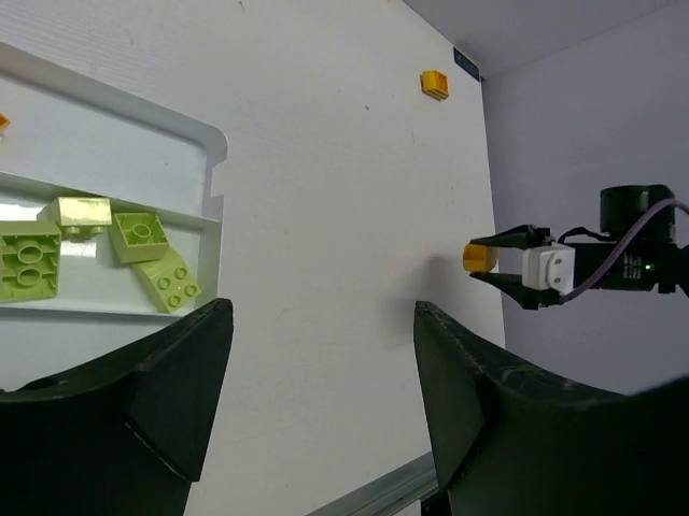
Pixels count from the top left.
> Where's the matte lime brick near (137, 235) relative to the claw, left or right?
Left
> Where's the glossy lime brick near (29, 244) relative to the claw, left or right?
Left
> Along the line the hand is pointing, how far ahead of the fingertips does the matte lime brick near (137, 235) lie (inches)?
5.0 inches
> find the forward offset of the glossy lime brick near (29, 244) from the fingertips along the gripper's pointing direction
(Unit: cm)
8.9 centimeters
